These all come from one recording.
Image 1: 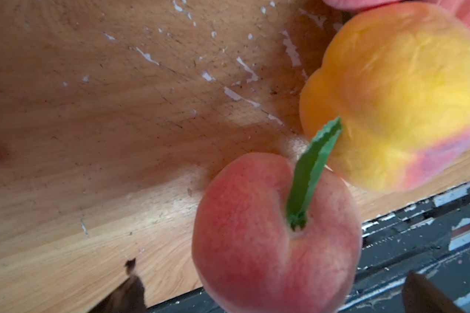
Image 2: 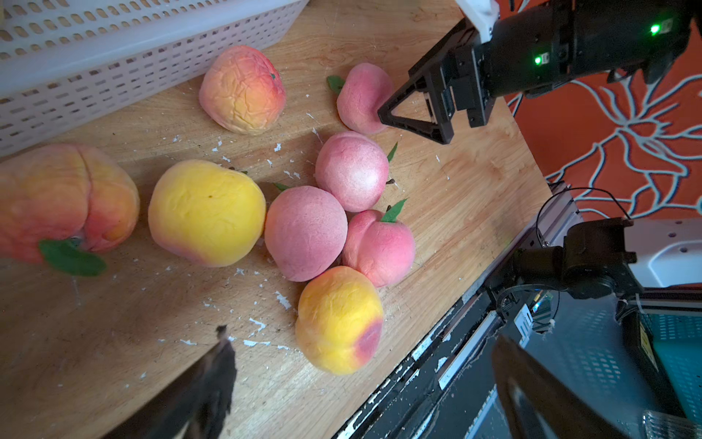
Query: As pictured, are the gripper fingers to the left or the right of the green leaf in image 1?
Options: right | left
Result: left
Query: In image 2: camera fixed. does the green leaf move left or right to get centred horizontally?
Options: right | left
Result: right
